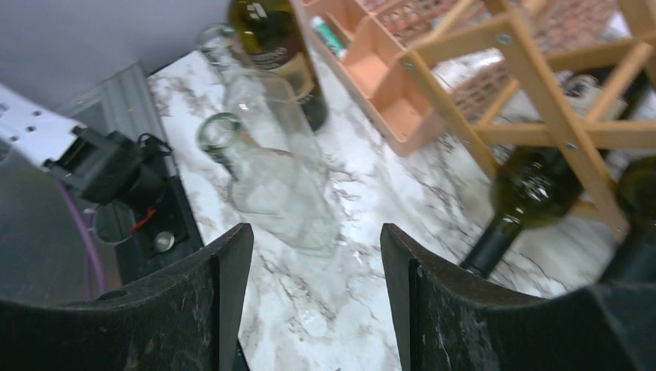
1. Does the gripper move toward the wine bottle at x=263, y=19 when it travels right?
nope
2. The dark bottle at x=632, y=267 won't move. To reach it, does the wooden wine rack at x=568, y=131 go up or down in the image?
down
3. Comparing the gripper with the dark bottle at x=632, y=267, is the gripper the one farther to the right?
nope
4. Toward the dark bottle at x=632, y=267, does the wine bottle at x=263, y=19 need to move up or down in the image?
down
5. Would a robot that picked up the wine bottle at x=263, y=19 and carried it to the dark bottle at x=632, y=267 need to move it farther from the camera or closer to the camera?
closer
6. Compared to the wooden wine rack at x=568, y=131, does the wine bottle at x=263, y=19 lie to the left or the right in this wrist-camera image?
left
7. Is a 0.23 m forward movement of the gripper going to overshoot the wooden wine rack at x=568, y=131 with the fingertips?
yep
